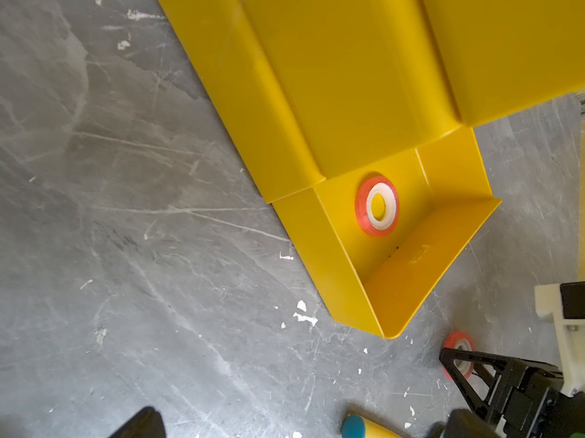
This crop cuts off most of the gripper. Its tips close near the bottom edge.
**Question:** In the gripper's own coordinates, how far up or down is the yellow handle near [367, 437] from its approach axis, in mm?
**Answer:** Move the gripper 149 mm down.

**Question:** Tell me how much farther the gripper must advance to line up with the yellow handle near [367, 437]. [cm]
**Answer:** About 9.4 cm along the axis.

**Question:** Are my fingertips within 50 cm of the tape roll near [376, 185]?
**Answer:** Yes

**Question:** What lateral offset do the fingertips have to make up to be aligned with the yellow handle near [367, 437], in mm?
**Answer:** It's 56 mm to the right.

